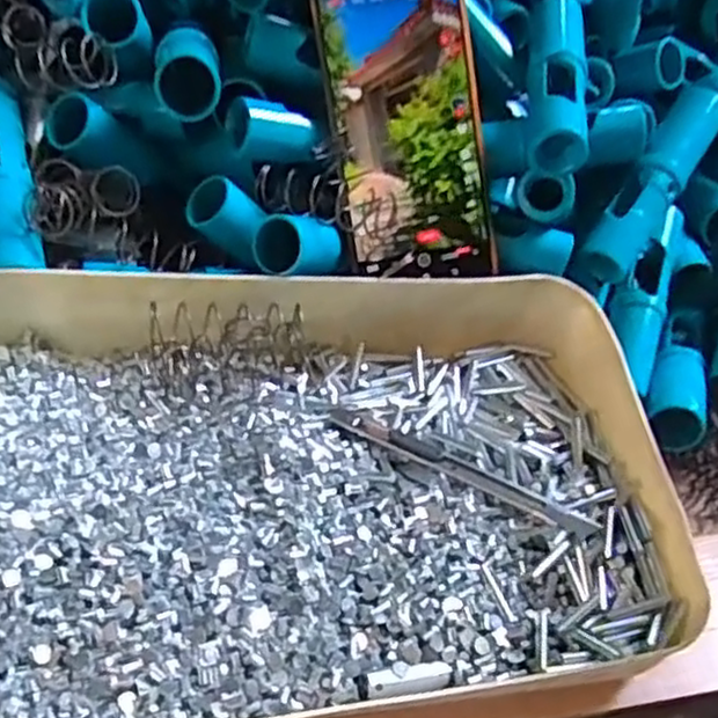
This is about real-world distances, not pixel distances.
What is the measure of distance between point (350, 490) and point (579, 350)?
0.161 m

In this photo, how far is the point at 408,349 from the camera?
0.460 m

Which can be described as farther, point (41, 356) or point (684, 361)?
point (684, 361)

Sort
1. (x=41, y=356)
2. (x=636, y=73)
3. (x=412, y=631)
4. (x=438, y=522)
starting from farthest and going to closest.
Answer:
(x=636, y=73) > (x=41, y=356) > (x=438, y=522) > (x=412, y=631)

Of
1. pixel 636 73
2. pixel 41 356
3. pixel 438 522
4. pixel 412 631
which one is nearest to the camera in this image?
pixel 412 631

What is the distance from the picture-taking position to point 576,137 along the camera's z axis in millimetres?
418

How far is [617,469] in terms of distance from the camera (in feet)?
1.313

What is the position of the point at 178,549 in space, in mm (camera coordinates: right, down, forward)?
(-76, 80, 329)

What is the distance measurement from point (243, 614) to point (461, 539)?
10.5 cm

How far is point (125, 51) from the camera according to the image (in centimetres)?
43.4

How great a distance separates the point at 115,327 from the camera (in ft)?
1.338

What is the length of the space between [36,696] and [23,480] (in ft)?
0.331

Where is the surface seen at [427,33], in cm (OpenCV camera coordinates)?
(3.4, -16.2, 43.4)

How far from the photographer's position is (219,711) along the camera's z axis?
286mm

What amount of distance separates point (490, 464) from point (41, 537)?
211mm

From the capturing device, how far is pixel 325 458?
384mm

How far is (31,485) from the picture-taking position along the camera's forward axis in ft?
1.134

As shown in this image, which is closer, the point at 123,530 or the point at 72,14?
the point at 123,530

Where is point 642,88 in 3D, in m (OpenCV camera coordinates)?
(0.178, -0.167, 0.540)

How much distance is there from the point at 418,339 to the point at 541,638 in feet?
0.622

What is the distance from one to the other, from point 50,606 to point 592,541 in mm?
237

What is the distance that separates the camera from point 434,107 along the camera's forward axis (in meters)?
0.436

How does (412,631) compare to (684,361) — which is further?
(684,361)
